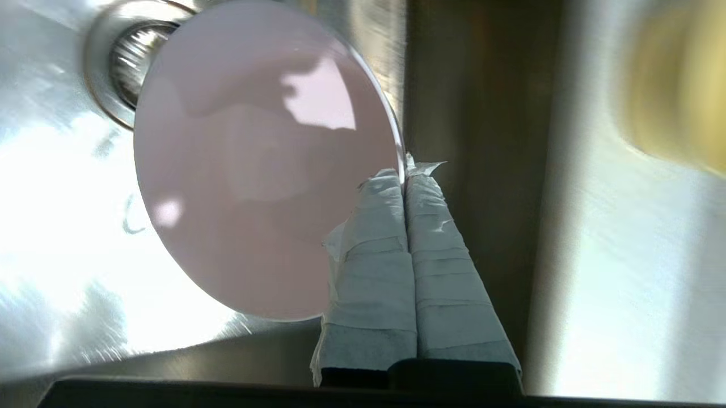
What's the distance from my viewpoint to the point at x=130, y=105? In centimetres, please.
About 32.7 cm
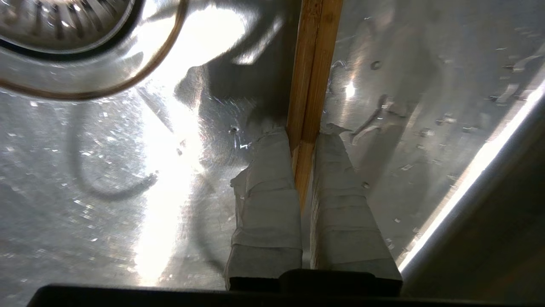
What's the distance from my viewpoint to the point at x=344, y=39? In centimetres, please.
About 13.0 cm
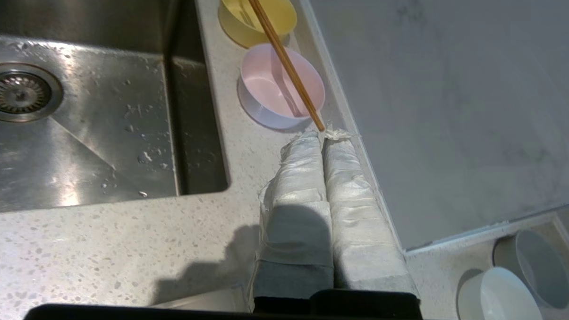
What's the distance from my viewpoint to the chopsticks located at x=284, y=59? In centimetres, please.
About 41.2 cm
